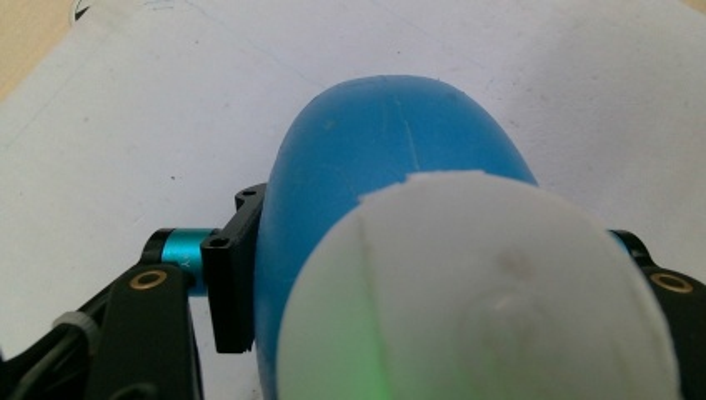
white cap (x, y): [483, 292]
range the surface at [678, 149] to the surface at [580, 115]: 2.5 in
